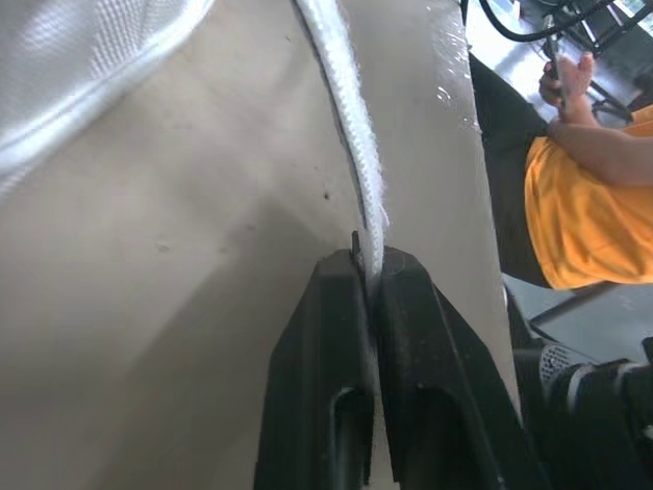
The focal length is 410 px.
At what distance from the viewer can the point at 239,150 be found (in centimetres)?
11.3

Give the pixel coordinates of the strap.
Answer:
(356, 152)

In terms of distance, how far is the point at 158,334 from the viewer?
7.9 cm

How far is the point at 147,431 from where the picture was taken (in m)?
0.070

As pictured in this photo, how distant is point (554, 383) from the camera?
0.252m

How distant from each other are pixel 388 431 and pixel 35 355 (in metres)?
0.060

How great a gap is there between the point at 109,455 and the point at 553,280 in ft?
2.866

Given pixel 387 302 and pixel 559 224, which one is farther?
pixel 559 224

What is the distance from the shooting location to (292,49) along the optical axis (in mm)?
152

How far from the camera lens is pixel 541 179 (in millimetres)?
794

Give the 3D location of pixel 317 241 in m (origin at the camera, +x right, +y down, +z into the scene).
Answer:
(-0.003, -0.001, 0.111)

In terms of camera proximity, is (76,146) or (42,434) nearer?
(42,434)

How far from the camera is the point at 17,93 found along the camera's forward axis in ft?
0.277

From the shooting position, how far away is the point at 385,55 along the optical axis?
0.190m

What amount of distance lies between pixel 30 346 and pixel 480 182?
163mm

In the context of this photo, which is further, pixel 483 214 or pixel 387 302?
pixel 483 214

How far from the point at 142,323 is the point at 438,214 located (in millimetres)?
103

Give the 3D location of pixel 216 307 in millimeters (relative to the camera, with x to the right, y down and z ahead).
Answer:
(-24, 13, 88)

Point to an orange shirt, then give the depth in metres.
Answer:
[595,205], 0.747 metres
